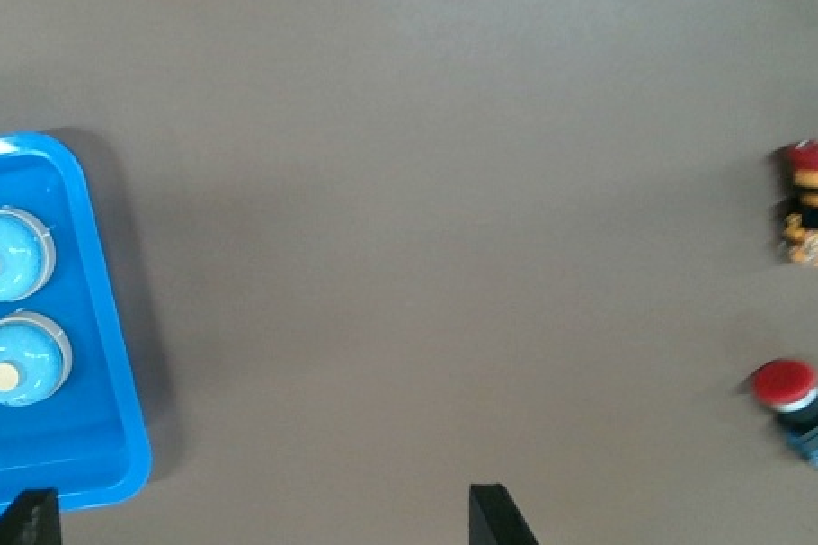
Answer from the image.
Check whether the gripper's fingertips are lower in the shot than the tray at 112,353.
yes
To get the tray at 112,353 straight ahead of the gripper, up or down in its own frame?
down
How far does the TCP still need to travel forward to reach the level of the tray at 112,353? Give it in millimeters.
299 mm
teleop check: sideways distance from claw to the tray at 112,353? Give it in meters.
0.118 m left
